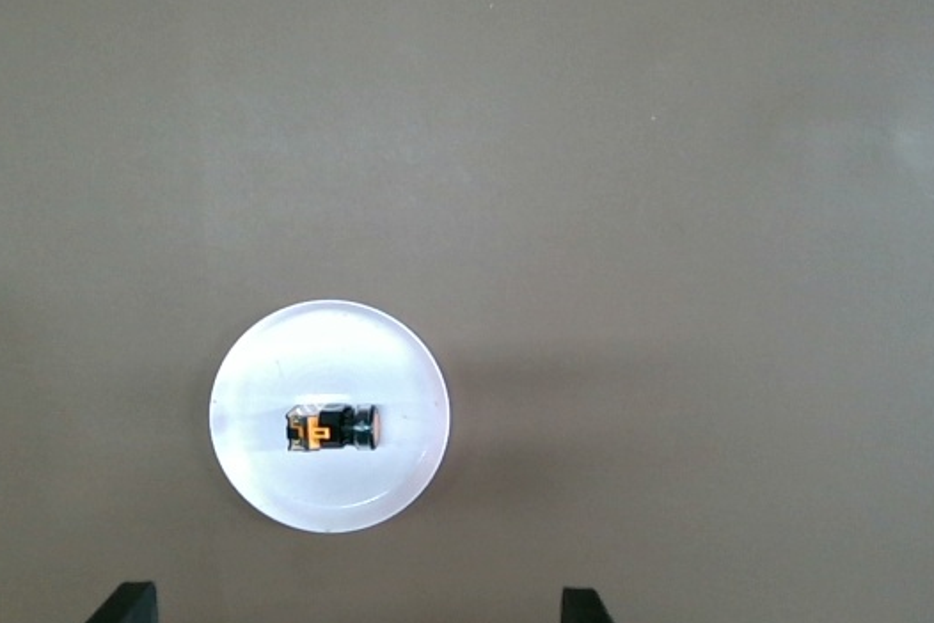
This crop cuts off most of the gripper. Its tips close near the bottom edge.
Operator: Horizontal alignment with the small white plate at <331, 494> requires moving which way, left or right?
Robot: left
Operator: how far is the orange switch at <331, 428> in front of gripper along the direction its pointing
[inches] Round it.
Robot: about 14in
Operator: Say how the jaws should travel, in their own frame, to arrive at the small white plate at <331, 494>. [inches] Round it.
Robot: 2in left, 4in down, 15in forward
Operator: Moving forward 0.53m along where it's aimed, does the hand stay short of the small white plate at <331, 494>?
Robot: no
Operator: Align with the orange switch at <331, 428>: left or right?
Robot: left
